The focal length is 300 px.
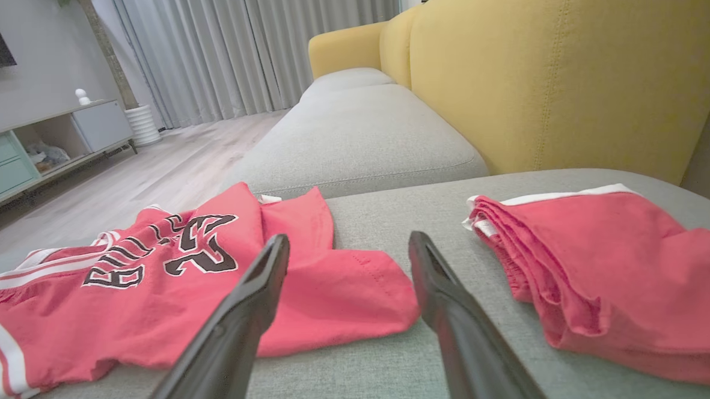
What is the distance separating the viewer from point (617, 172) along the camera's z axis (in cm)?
39.1

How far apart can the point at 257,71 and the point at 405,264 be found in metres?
3.62

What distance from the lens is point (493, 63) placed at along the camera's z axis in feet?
1.97

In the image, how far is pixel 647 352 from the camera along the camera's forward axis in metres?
0.14

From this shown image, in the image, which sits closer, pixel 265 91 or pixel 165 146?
pixel 165 146

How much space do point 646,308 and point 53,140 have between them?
3.12 meters

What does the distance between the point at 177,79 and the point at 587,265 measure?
4.06m

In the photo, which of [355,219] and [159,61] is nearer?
[355,219]

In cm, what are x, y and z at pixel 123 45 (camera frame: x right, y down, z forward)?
(-235.0, -156.6, 295.4)

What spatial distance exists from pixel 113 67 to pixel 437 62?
10.072 feet

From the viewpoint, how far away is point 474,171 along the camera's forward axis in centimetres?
55.5

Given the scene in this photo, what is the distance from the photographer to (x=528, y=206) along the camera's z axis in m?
0.24

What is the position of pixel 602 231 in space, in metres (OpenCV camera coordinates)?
(0.167, 0.022, 0.200)

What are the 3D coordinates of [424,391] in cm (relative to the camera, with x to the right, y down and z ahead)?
(3.8, 10.4, 15.3)

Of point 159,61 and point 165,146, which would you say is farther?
point 159,61

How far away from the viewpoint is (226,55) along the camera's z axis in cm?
326.0

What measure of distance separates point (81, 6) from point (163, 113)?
123.6 cm

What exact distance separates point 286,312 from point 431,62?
1072 mm

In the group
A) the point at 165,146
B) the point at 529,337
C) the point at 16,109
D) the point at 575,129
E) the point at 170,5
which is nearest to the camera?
the point at 529,337

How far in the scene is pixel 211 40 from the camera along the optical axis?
3189 millimetres

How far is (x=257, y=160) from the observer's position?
2.155 ft

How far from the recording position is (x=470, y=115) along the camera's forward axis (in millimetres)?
730

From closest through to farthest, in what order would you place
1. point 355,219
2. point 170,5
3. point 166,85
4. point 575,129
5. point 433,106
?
1. point 355,219
2. point 575,129
3. point 433,106
4. point 170,5
5. point 166,85
